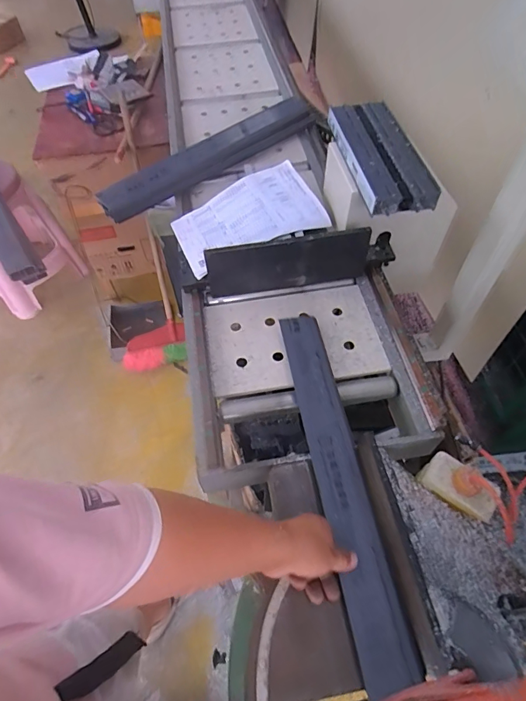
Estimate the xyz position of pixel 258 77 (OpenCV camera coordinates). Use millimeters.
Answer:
(-14, -876, 1367)

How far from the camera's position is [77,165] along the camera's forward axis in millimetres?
1376

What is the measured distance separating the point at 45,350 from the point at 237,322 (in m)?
1.315

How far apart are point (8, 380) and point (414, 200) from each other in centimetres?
170.1

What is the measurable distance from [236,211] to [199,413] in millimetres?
442

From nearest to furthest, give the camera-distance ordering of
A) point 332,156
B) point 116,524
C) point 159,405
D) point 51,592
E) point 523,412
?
1. point 51,592
2. point 116,524
3. point 332,156
4. point 523,412
5. point 159,405

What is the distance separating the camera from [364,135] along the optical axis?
0.779 meters

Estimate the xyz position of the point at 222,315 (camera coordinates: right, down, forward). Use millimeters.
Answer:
(-79, -69, 830)

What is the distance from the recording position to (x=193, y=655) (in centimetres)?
118.3

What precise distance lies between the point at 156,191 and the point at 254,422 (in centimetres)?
58.1

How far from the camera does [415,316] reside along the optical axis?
1.716 meters

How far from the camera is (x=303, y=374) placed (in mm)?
689

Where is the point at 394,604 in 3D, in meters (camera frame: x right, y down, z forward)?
(0.155, 0.299, 0.500)

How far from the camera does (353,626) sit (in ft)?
1.658

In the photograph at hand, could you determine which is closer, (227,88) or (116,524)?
(116,524)

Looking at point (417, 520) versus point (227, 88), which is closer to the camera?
point (417, 520)

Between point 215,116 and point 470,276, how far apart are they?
0.889 metres

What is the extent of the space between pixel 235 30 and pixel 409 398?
1653mm

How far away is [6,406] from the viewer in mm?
1680

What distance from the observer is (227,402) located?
0.717 m

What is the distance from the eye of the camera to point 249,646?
1.699 ft

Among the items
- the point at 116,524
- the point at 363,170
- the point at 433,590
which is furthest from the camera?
the point at 363,170

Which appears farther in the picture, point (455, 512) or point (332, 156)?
point (332, 156)
